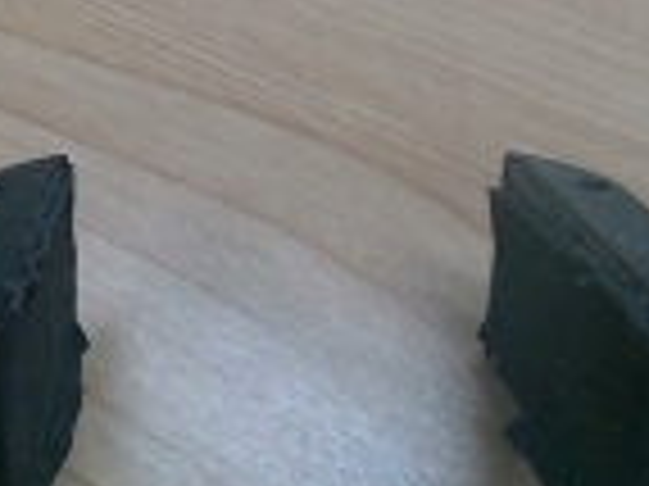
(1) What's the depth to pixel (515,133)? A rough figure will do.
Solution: 13 cm
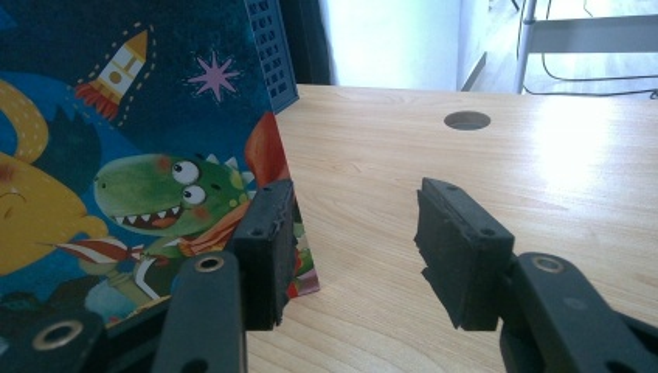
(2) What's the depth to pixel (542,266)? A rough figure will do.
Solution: 7 cm
